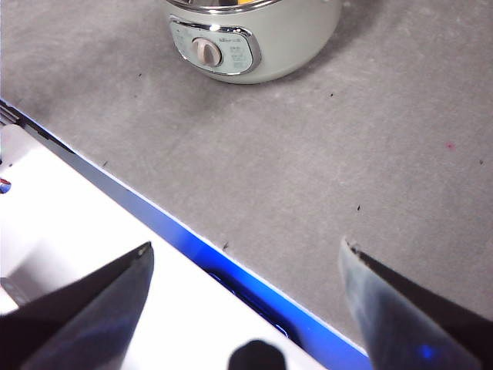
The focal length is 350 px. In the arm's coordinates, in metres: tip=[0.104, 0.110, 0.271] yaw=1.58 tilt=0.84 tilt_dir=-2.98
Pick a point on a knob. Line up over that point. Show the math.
Knob: at (209, 55)
Where the gripper would land: (289, 318)
Error right in the image ≈ -0.081 m
Error up in the image ≈ 0.289 m
Image right, in the arm's axes = (cos(yaw), sin(yaw)) = (cos(1.58), sin(1.58)) = (-0.009, 1.000)
Image up, in the arm's axes = (-sin(yaw), cos(yaw)) = (-1.000, -0.009)
Move = error right * image right + error up * image up = -0.081 * (-0.009, 1.000) + 0.289 * (-1.000, -0.009) = (-0.288, -0.084) m
Target = tip + move = (0.104, 0.110) + (-0.288, -0.084) = (-0.184, 0.026) m
Distance to move = sqrt((-0.288)^2 + (-0.084)^2) = 0.300 m
Lined up before moving (within 0.02 m)? 0.300 >= 0.02, so no
